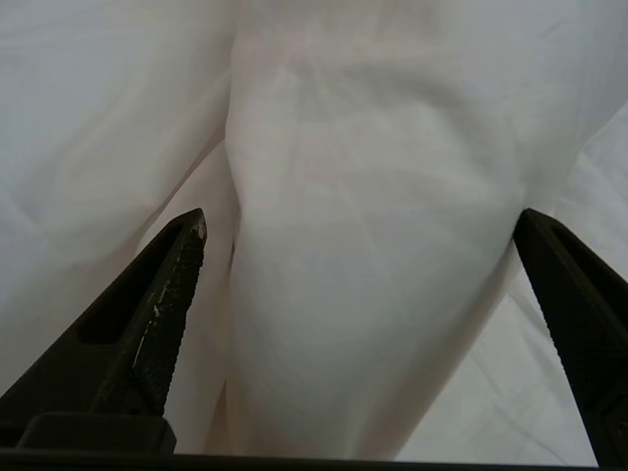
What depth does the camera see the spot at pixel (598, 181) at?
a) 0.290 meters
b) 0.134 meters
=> a)
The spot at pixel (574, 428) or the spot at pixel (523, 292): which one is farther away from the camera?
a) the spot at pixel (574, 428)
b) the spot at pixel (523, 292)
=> b)
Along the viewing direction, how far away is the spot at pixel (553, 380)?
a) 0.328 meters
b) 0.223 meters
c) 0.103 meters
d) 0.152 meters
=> b)
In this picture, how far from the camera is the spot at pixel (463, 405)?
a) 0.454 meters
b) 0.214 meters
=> b)
